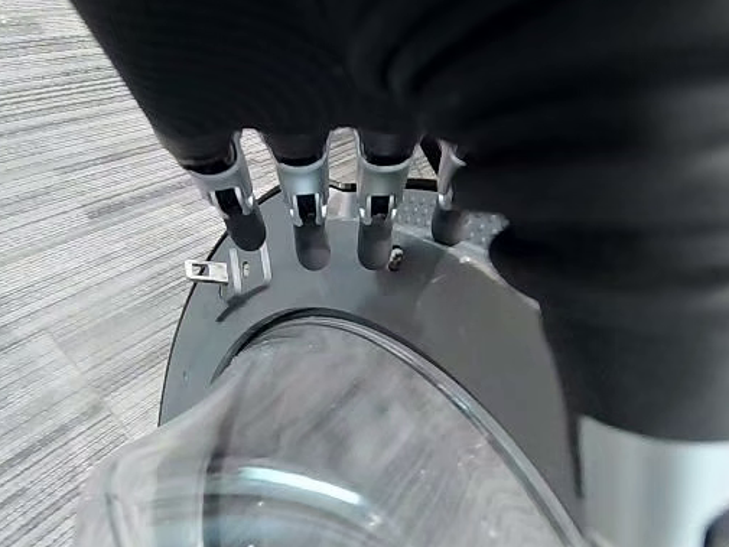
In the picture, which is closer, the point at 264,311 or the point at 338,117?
the point at 338,117

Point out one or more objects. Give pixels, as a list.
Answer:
- glass bowl [357, 498]

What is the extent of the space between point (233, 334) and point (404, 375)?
0.090 metres

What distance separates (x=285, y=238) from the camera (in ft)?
0.650

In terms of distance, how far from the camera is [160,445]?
204mm

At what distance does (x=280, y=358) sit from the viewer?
19.7 cm

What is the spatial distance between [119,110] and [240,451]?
0.663 m

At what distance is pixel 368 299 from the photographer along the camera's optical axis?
17.4 cm

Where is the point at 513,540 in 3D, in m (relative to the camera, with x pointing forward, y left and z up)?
(0.128, -0.044, -0.079)

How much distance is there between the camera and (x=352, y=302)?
0.588ft

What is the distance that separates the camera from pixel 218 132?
3.60 inches

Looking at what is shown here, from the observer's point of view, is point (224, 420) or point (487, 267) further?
point (224, 420)

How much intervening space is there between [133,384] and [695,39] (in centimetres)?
61.0

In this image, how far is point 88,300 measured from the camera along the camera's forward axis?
1.804ft

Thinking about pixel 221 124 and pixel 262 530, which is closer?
pixel 221 124

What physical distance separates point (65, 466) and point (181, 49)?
1.808 feet

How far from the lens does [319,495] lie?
0.541ft

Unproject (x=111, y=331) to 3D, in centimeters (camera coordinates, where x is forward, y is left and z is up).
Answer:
(54.9, 31.4, -7.2)
